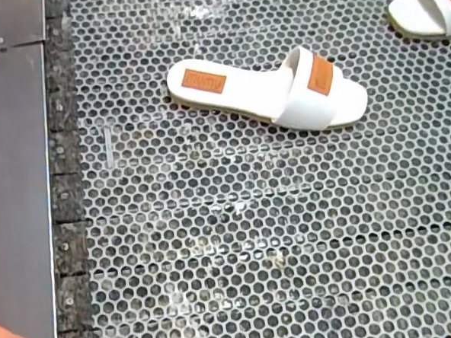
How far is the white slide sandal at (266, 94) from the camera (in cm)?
61.2
